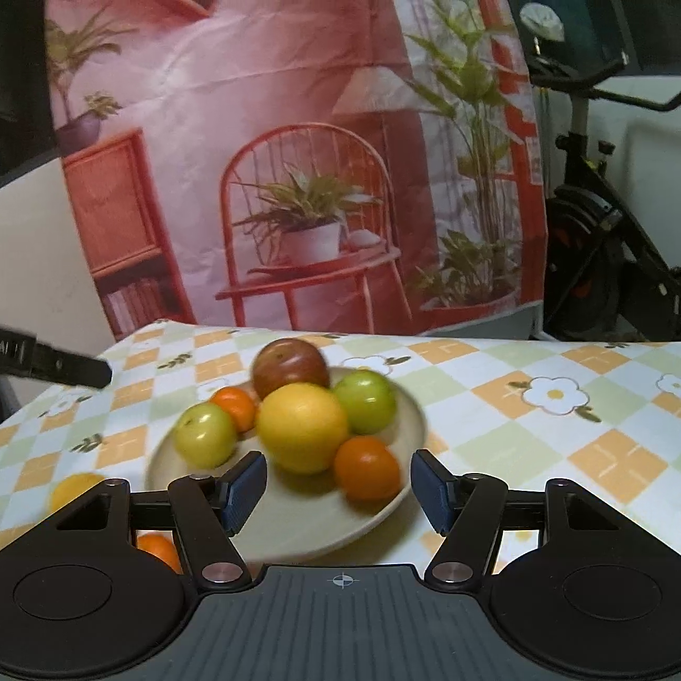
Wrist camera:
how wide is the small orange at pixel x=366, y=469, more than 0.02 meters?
yep
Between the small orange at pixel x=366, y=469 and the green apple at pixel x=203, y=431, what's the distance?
around 0.120 meters
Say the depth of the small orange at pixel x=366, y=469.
around 0.208 meters
